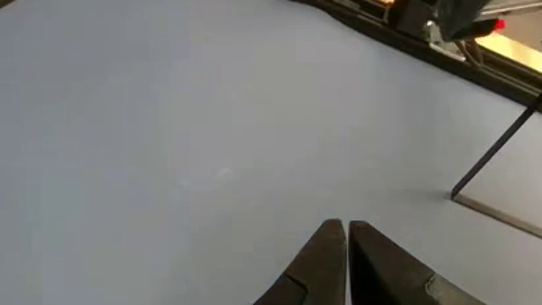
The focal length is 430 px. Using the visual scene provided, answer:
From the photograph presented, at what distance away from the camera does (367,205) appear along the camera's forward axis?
35.4 cm

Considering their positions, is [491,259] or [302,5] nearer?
[491,259]

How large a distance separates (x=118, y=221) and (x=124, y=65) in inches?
6.43

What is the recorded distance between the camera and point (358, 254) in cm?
8.7

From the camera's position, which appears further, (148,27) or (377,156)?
(148,27)

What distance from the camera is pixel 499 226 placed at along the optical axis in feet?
1.225

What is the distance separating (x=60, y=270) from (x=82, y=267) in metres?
0.012

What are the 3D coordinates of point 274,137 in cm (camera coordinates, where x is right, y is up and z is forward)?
(0.5, 1.2, 38.3)

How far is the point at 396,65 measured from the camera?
517 millimetres

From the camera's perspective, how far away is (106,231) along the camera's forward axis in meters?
0.289

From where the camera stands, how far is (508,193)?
40.8cm

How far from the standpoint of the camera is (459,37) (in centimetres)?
19.9

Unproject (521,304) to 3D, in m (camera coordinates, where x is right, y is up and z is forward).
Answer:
(0.201, -0.122, 0.321)

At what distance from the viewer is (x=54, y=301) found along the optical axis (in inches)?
9.95

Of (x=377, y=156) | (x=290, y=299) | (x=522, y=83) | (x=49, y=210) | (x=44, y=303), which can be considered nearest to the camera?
(x=290, y=299)

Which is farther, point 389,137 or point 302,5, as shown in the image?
point 302,5

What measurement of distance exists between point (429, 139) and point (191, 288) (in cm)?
28.5

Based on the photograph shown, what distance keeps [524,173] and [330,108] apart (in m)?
0.221

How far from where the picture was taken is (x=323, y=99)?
437mm

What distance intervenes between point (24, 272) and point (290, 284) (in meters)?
0.243

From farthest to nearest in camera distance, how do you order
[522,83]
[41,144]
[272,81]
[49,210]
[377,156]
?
[522,83] > [272,81] > [377,156] > [41,144] > [49,210]

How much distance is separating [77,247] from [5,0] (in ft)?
0.893

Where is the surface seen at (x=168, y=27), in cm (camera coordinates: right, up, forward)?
(-10.2, 12.6, 45.4)
